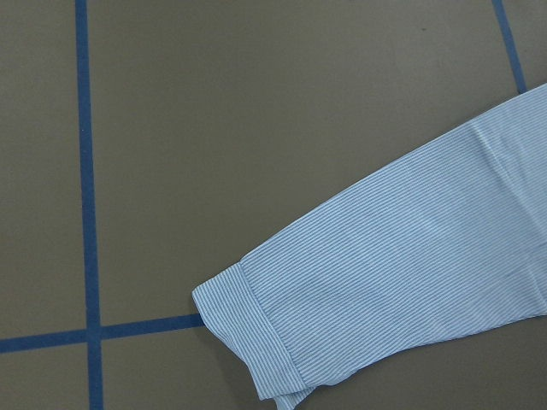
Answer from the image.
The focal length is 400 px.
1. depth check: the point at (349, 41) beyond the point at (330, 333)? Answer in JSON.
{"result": true}
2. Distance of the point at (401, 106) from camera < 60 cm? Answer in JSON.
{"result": true}
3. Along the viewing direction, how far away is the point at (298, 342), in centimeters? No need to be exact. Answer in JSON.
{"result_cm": 31}
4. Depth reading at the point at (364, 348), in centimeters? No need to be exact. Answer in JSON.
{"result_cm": 31}
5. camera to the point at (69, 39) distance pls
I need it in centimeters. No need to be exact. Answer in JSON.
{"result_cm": 34}
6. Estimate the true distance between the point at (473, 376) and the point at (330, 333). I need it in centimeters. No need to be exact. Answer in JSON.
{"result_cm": 13}
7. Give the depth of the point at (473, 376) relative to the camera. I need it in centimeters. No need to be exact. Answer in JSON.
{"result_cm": 32}
